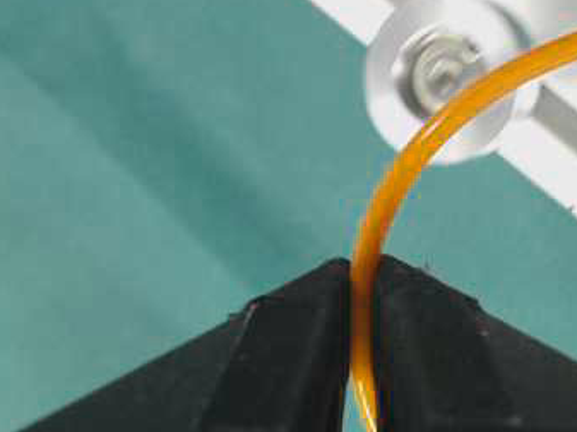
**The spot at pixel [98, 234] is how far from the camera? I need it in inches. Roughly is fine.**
13

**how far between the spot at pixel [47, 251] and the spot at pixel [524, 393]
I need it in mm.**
269

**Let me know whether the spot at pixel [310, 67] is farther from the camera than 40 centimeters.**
No

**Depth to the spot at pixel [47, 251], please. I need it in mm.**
343

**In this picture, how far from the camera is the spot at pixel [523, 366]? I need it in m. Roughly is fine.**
0.10

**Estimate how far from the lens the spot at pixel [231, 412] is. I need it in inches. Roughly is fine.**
3

